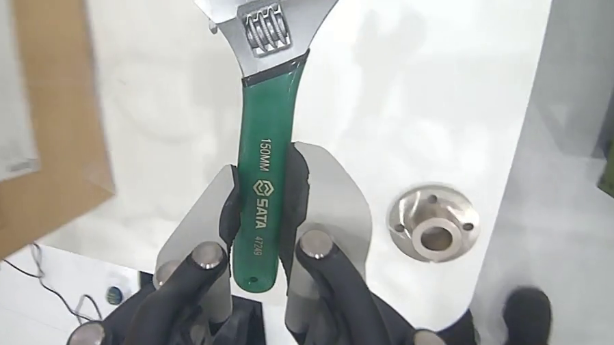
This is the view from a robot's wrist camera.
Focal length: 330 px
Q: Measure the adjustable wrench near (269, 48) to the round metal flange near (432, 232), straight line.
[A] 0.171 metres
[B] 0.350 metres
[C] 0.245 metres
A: A
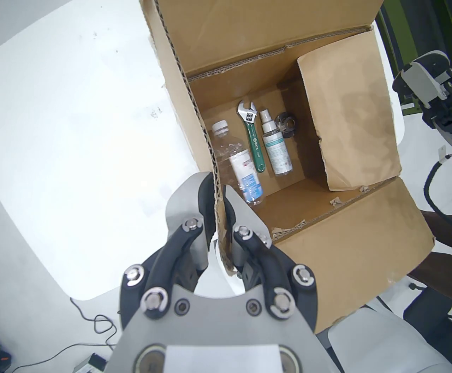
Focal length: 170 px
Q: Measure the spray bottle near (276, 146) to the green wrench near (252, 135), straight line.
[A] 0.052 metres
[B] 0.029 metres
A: A
